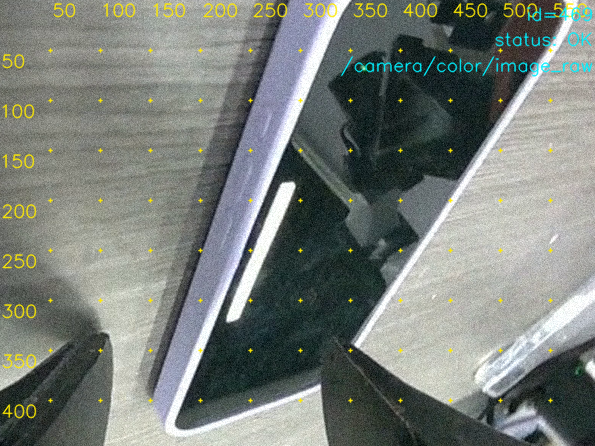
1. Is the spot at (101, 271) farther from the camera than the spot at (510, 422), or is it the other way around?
the spot at (510, 422)
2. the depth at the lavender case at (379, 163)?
0.143m
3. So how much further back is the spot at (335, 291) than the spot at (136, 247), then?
0.045m
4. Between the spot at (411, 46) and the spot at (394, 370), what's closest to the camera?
the spot at (411, 46)
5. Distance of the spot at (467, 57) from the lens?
0.134m
